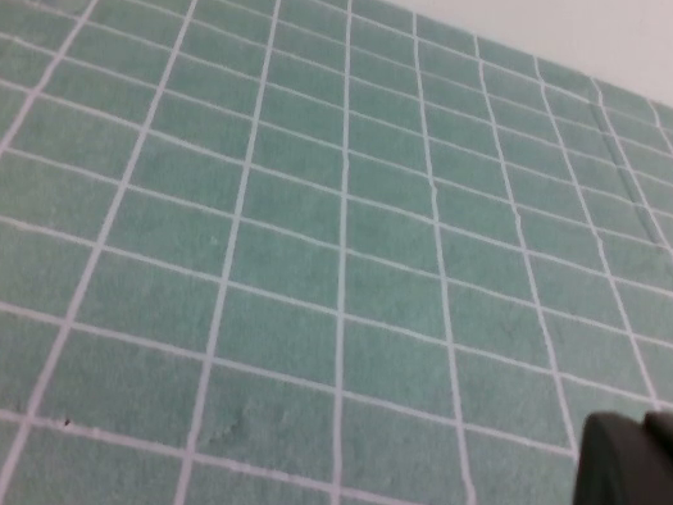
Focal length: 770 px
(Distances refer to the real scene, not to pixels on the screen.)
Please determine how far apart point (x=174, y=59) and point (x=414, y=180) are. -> That's roughly 5.7 inches.
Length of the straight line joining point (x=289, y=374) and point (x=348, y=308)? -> Just about 2.0 inches.
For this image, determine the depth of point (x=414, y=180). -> I'd say 16.5 inches.
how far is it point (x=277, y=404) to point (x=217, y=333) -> I'd say 1.4 inches.
